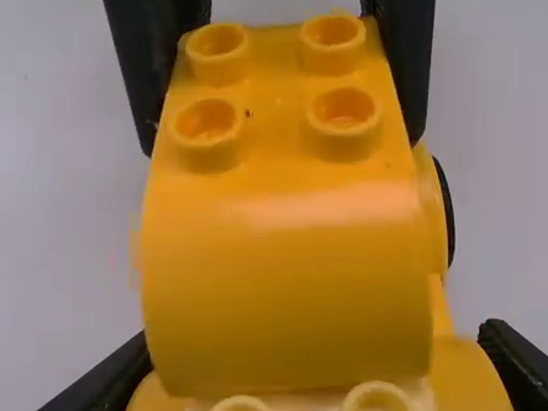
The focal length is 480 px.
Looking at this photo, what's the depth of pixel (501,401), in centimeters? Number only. 6
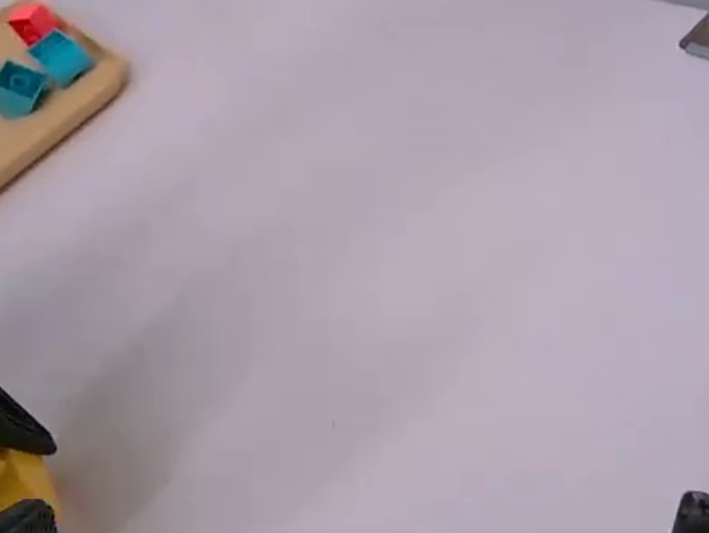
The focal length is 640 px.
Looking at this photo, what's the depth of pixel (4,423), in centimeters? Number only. 24
